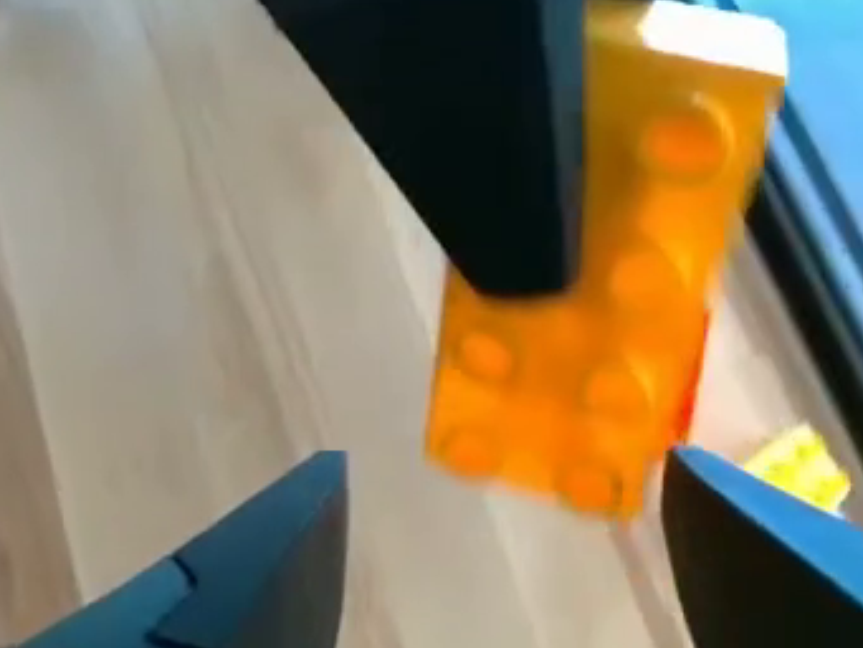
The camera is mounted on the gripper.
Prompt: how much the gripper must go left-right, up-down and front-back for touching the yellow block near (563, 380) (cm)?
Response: right by 0.5 centimeters, then up by 1.6 centimeters, then back by 0.4 centimeters

